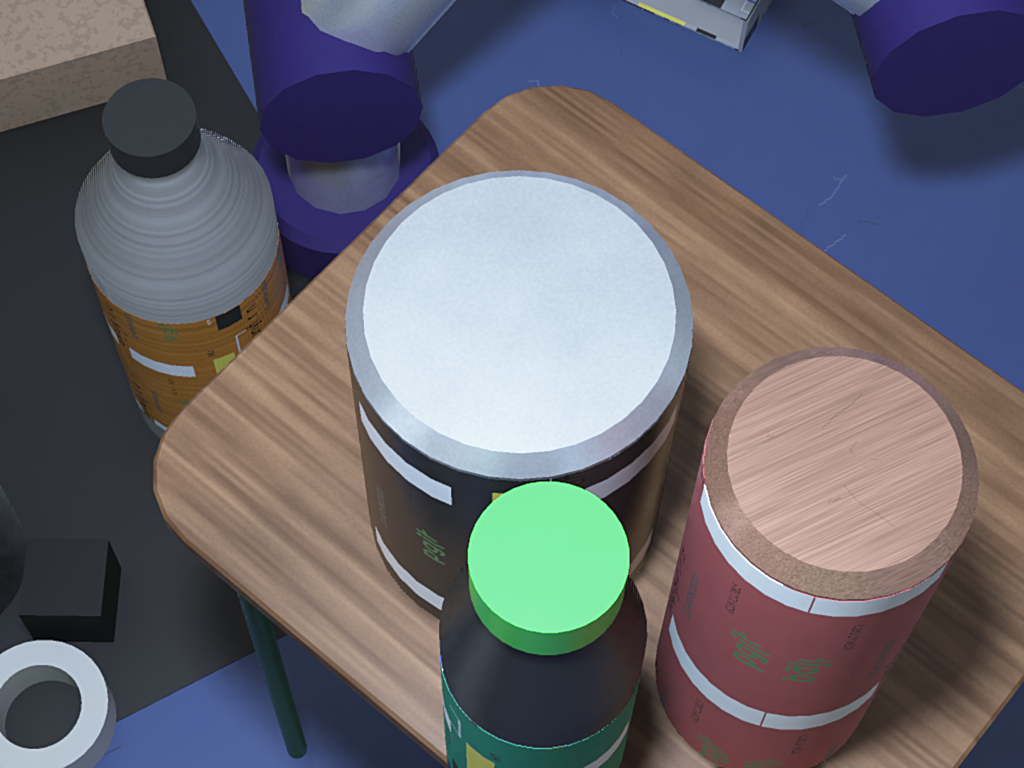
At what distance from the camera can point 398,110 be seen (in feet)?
2.441

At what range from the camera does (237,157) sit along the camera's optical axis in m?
0.699

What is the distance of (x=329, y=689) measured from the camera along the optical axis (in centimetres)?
77.2

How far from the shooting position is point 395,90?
2.403 ft

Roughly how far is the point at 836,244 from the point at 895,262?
2.6cm

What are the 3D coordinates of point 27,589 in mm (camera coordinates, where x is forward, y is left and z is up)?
(755, 179, -76)

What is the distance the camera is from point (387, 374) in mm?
423

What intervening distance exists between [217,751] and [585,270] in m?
0.385

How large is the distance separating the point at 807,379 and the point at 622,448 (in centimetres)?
4.4

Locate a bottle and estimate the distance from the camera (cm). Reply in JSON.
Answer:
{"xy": [542, 636], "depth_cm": 37.5}

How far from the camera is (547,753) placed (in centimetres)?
42.3

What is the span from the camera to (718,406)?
54.2 centimetres

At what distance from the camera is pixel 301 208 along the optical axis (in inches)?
32.37

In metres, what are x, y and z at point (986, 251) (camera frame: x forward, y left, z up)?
(0.858, -0.200, 0.056)

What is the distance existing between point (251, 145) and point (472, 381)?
1.563 ft

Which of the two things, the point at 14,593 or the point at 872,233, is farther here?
the point at 872,233

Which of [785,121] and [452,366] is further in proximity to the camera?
[785,121]

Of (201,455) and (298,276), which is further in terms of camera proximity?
(298,276)
